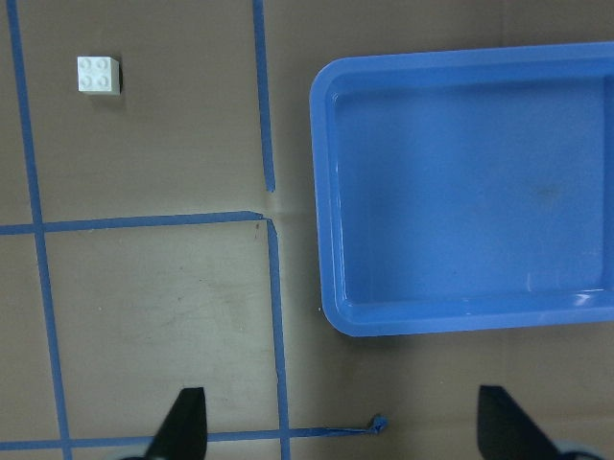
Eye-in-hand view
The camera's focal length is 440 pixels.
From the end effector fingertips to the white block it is 39.0 centimetres.
